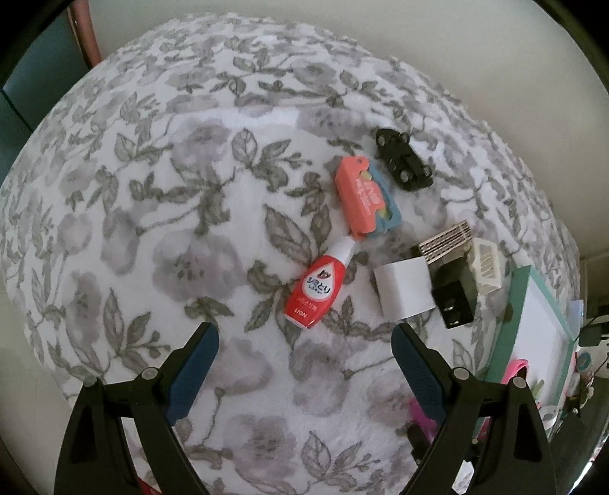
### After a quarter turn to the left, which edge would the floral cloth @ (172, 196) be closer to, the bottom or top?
Bottom

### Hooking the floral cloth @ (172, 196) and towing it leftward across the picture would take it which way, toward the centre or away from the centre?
Away from the centre

